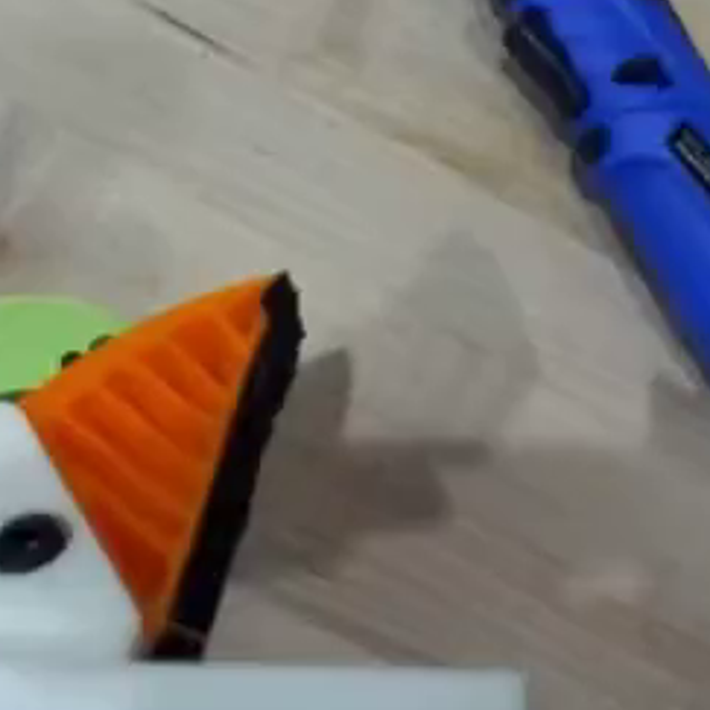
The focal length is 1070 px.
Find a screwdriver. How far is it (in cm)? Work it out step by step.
Pixel: (638, 124)
Endpoints: (572, 153), (704, 67)
Size in the image = √((704 − 572)² + (153 − 67)²) = 158 px
Real size ≈ 4.6 cm
Depth = focal length × real size ÷ size in the image = 1070 × 4.6 ÷ 158 = 31.2 cm
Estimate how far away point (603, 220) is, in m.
0.339
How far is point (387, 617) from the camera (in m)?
0.301
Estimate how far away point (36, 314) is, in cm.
27.9
